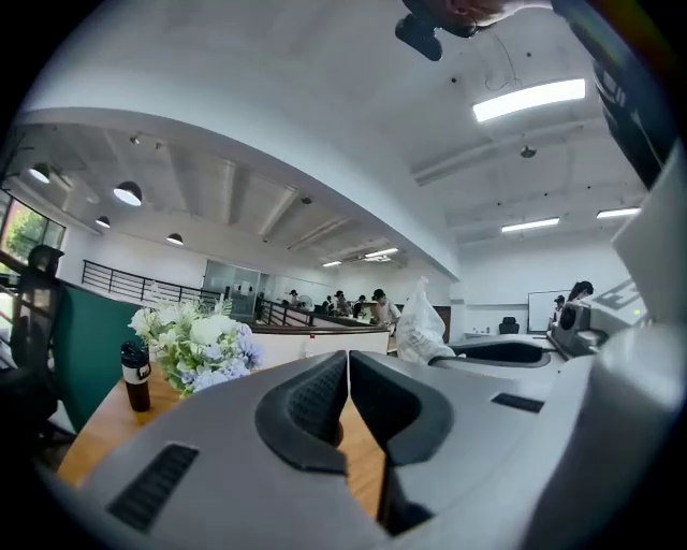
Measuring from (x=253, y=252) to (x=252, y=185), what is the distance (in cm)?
269.7

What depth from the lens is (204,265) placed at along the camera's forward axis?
4524 millimetres

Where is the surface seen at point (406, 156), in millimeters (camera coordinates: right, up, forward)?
(1032, 1879, 2208)

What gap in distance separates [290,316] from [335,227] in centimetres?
265.6

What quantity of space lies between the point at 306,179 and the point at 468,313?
4752 millimetres

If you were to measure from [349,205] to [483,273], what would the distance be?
13.596 ft

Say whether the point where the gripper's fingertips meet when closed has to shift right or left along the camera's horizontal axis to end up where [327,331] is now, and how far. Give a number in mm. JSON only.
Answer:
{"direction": "left", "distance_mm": 109}

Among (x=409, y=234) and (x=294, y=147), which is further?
(x=409, y=234)

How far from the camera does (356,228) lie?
4.510m

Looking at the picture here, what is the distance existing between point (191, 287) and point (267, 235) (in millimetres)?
3223

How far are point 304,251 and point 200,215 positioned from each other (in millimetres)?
3857

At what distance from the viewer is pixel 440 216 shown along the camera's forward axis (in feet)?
10.067

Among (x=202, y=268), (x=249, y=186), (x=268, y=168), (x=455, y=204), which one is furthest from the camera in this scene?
(x=202, y=268)

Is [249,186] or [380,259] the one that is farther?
[380,259]

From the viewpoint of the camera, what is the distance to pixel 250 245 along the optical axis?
17.360 ft

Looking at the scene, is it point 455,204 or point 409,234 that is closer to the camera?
point 409,234

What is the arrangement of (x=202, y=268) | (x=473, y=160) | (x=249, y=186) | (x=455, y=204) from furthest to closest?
1. (x=202, y=268)
2. (x=249, y=186)
3. (x=455, y=204)
4. (x=473, y=160)

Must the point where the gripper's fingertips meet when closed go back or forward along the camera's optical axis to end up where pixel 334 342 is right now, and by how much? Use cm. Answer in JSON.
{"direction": "forward", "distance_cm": 97.4}

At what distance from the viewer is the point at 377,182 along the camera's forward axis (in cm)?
175.3

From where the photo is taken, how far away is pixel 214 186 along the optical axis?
10.357 feet

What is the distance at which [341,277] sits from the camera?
235.26 inches

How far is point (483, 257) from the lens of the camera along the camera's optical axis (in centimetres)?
350.0

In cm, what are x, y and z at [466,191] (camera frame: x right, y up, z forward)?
(232.8, 151.5, 243.8)

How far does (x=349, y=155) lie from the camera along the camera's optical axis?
4.912 feet

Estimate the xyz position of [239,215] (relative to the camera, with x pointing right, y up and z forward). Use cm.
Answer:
(-327.6, 182.0, 455.0)

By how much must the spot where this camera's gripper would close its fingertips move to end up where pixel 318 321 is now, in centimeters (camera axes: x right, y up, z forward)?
(-39.7, -74.3, 242.4)

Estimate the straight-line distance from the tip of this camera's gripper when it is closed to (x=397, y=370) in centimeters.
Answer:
4.2
